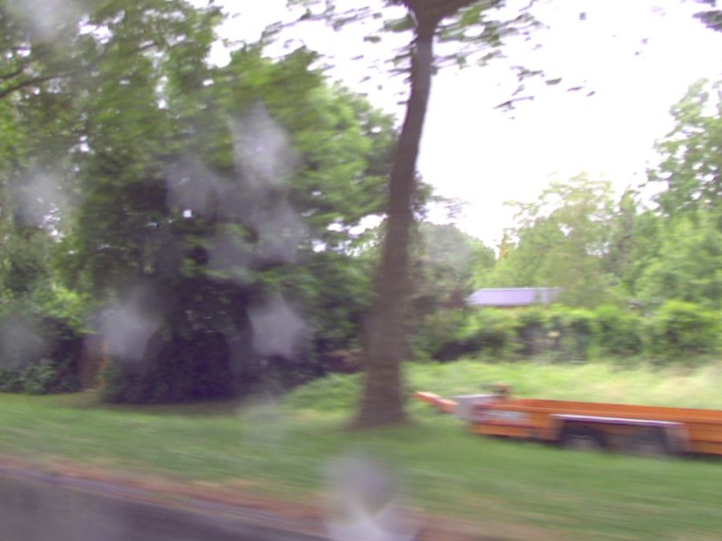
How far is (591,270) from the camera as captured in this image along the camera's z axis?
1514 inches

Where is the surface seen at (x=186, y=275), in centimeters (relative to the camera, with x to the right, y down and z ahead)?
(-415, 12, 2075)

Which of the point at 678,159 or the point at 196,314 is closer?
the point at 196,314

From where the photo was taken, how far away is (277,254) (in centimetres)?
2348

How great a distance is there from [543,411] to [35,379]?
2177 cm

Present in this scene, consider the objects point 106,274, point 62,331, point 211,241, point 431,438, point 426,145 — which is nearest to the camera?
point 431,438

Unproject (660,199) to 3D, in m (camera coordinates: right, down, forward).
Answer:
(17.30, -3.99, 53.90)

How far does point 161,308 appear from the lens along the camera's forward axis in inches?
895

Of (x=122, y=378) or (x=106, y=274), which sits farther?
(x=122, y=378)

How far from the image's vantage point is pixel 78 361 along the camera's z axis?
30.6 m

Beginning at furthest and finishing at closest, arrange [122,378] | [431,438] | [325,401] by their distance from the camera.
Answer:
[122,378] > [325,401] > [431,438]

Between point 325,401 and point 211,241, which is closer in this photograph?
point 325,401

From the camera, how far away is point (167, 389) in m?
25.4

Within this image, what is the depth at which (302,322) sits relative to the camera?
24.7 metres

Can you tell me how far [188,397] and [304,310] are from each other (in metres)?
4.54

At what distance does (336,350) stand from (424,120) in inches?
765

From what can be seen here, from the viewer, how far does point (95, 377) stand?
2999 centimetres

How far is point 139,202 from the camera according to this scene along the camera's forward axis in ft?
83.4

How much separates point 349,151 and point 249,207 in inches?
226

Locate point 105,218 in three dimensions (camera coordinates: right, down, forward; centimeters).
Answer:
(-716, -142, 2428)

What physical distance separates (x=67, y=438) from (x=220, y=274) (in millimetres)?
10938

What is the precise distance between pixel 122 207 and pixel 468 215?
10.3m

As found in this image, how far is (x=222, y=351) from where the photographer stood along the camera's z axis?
2428 cm
